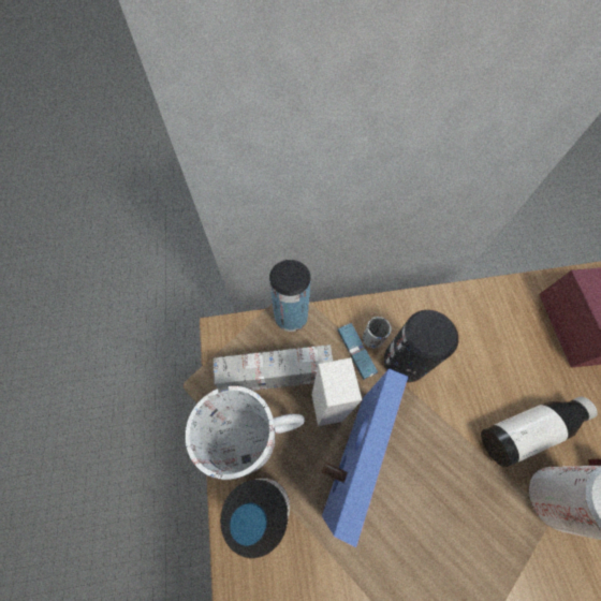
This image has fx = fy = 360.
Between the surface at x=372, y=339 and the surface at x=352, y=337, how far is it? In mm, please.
38 millimetres

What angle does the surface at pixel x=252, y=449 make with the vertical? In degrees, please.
90°

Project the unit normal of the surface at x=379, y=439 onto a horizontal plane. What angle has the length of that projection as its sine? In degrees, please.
0°

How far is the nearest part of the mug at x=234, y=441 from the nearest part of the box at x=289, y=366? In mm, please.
21 millimetres

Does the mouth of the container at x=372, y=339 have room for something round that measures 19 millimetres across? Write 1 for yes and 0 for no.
1

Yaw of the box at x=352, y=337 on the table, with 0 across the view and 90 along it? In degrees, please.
66°

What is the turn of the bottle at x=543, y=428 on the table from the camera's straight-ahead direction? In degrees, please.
68°

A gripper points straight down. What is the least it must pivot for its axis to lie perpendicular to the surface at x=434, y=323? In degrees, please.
0°

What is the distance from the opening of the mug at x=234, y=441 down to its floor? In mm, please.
118 millimetres

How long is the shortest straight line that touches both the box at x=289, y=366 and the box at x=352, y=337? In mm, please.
35 millimetres

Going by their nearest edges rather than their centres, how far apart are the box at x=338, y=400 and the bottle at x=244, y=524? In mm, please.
88 millimetres

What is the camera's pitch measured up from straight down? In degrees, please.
26°

